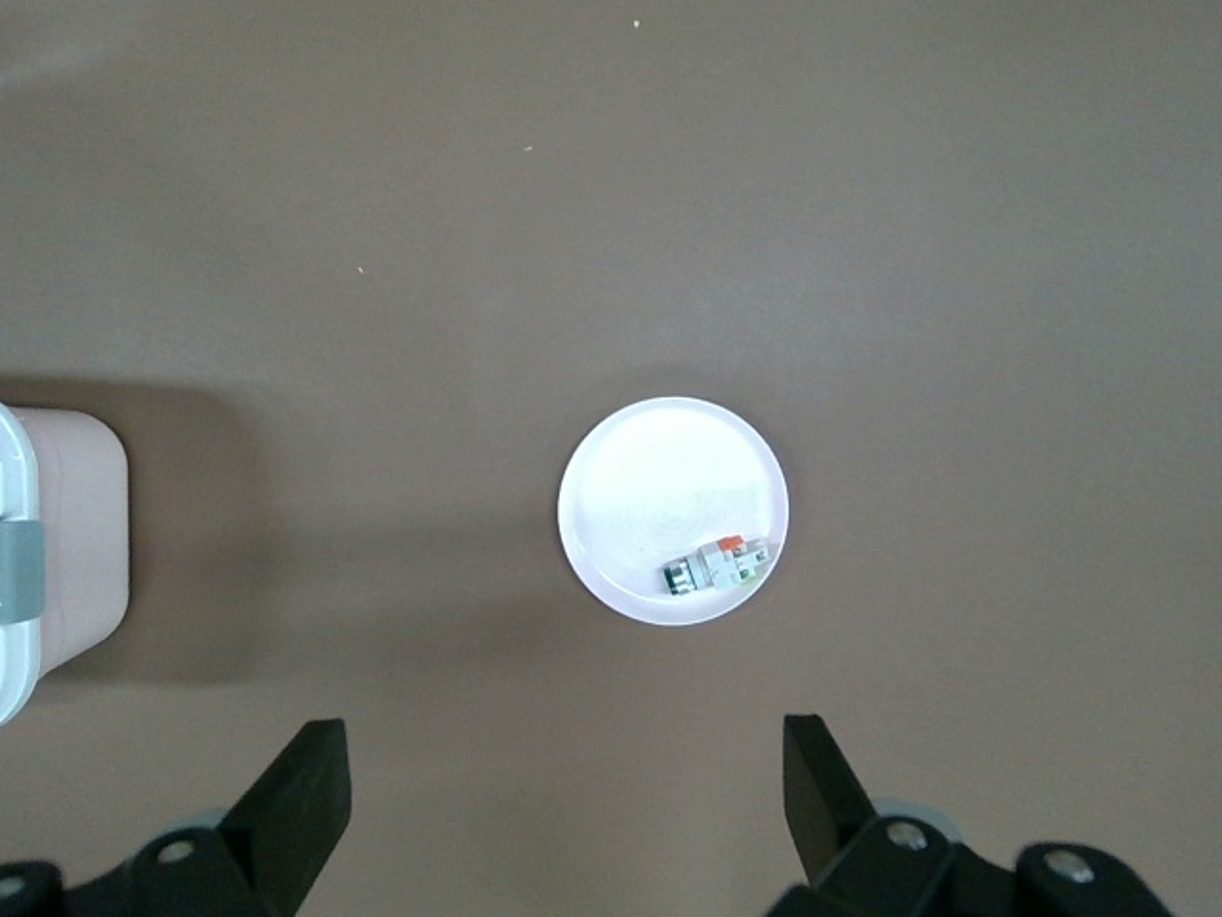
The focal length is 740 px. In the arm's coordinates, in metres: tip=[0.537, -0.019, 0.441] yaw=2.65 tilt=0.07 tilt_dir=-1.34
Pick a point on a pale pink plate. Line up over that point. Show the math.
Pale pink plate: pixel (650, 478)
Going straight down, the gripper lands at: (621, 498)
Error right in the image ≈ 0.024 m
Error up in the image ≈ 0.016 m
Image right, in the arm's axes = (cos(yaw), sin(yaw)) = (cos(2.65), sin(2.65)) = (-0.882, 0.472)
Image up, in the arm's axes = (-sin(yaw), cos(yaw)) = (-0.472, -0.882)
Move = error right × image right + error up × image up = 0.024 × (-0.882, 0.472) + 0.016 × (-0.472, -0.882) = (-0.029, -0.003) m
Goal = tip + move = (0.537, -0.019) + (-0.029, -0.003) = (0.508, -0.022) m
Length of the move = √((-0.029)² + (-0.003)²) = 0.029 m
Already lined up (within 0.02 m)? 0.029 ≥ 0.02, so no
